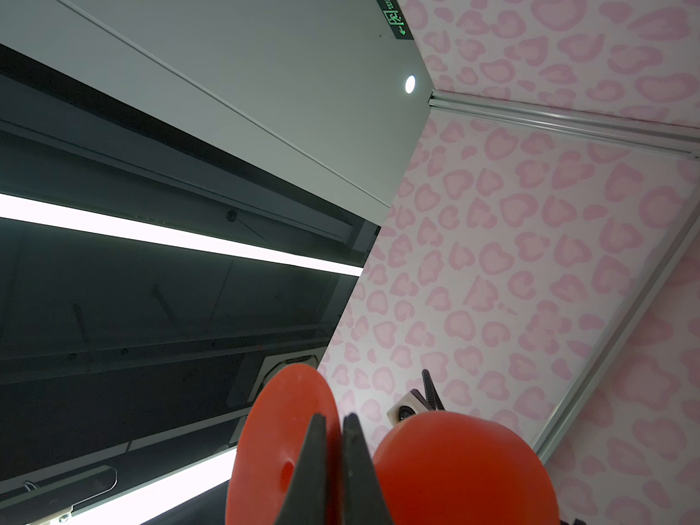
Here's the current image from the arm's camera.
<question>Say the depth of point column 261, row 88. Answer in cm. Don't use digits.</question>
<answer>One hundred fifty-four centimetres</answer>
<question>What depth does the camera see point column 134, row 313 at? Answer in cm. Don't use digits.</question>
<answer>Two hundred twenty-eight centimetres</answer>
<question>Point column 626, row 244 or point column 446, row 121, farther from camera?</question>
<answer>Point column 446, row 121</answer>
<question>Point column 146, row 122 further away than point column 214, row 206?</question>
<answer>No</answer>
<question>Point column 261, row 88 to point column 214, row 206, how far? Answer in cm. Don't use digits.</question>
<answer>One hundred fourteen centimetres</answer>
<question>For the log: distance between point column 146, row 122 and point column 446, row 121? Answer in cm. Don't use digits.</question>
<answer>One hundred sixty-nine centimetres</answer>
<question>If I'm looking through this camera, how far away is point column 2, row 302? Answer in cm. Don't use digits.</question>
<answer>One hundred sixty-eight centimetres</answer>
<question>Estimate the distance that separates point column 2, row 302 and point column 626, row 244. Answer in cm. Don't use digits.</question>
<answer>Two hundred ninety-one centimetres</answer>
